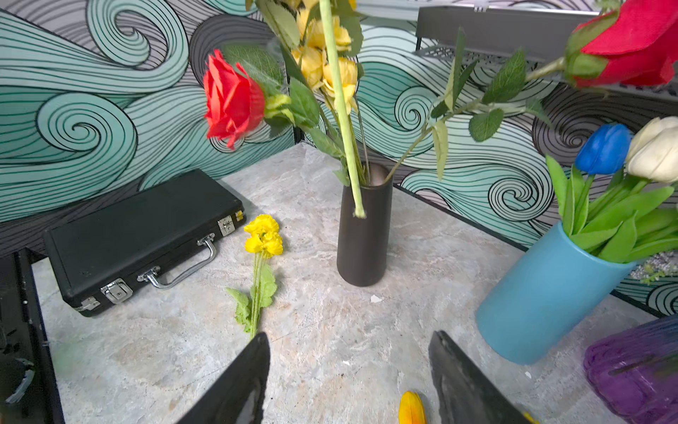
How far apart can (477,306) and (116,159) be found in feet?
2.716

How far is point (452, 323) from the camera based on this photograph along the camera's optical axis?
0.420 meters

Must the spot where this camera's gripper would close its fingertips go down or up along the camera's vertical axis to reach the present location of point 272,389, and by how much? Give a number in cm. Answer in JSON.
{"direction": "down", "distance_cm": 18.8}

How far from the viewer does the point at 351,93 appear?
0.942 feet

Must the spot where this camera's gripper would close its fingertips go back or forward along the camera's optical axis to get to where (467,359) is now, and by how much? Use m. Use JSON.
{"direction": "back", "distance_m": 0.018}

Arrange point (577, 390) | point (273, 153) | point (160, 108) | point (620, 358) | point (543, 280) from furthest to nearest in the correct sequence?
1. point (273, 153)
2. point (160, 108)
3. point (577, 390)
4. point (620, 358)
5. point (543, 280)

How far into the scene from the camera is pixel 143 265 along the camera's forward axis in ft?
1.381

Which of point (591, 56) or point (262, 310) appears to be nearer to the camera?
point (591, 56)

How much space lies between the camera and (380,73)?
62.4cm

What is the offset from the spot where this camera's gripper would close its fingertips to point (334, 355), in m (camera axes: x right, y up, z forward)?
(-0.018, -0.163, 0.278)

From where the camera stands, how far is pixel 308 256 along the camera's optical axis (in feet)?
1.679

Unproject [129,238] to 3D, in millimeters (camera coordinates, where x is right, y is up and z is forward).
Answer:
(-399, -49, 439)

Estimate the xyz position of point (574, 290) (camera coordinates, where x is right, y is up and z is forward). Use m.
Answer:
(0.262, -0.086, 0.271)

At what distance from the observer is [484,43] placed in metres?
0.333

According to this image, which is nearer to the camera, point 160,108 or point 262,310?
point 262,310

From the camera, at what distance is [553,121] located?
1.470 feet

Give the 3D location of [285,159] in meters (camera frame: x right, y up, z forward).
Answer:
(-0.201, 0.159, 0.804)

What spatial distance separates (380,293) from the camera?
0.458m

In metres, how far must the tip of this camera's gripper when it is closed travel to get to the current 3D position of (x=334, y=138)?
0.241

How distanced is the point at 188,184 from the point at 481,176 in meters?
0.704

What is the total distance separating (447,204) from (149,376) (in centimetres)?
69.3

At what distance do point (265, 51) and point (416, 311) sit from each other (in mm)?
437

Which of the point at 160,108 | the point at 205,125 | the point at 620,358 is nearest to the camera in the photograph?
the point at 620,358

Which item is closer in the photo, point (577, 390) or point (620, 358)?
point (620, 358)

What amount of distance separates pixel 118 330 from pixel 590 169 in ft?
2.171

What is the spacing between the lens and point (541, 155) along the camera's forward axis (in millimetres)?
484

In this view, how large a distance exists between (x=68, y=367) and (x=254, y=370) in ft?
1.595
